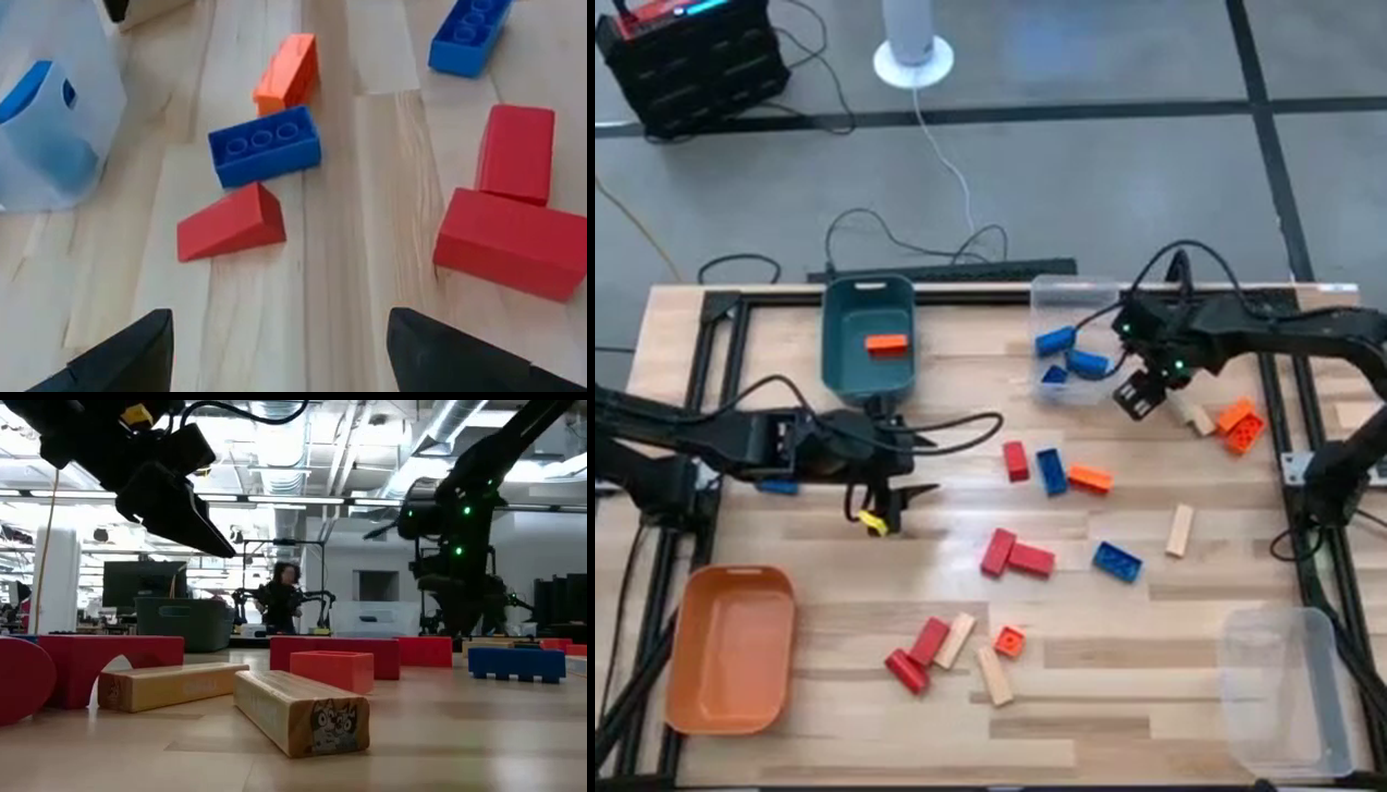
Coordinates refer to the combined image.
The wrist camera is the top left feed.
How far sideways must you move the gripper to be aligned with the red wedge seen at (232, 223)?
13 mm to the left.
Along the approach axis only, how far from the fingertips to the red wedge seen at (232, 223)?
149 mm.
